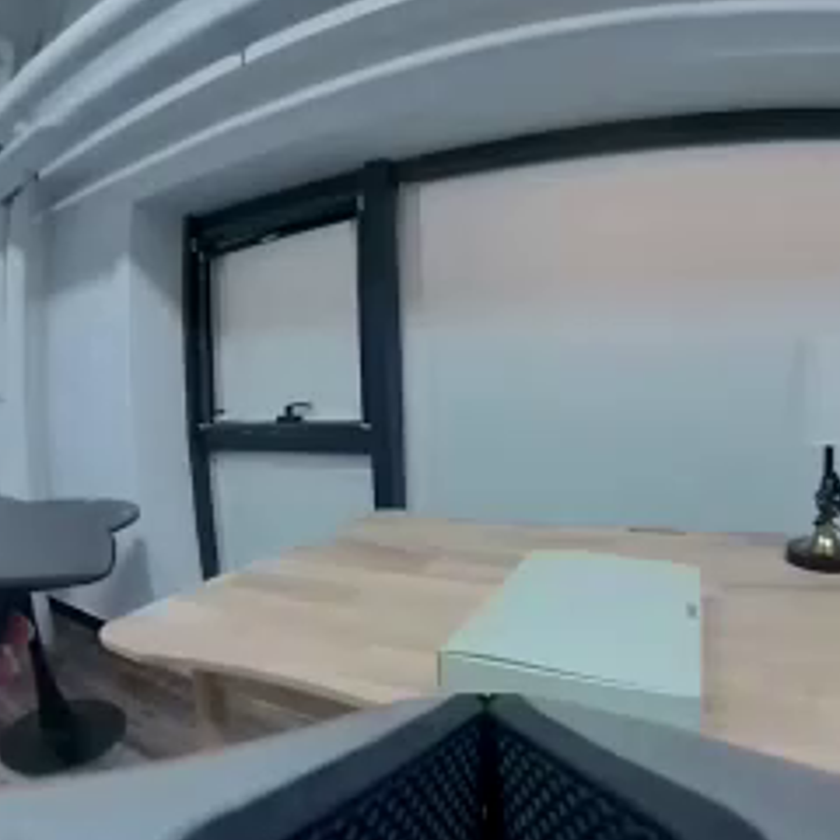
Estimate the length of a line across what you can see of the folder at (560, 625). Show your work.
Physical span: about 23.5 cm
Endpoints: (478, 613), (703, 648)
Apparent span = sqrt((703 - 478)^2 + (648 - 613)^2) = 228 px
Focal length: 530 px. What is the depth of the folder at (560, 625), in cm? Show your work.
Depth = focal length * physical span / apparent span = 530 * 23.5 / 228 = 54.6 cm
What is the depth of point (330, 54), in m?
1.185
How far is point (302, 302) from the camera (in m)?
1.763
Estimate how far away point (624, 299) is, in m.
1.387
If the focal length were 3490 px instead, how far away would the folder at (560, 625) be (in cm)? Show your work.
Depth = focal length * physical span / apparent span = 3490 * 23.5 / 228 = 359.7 cm
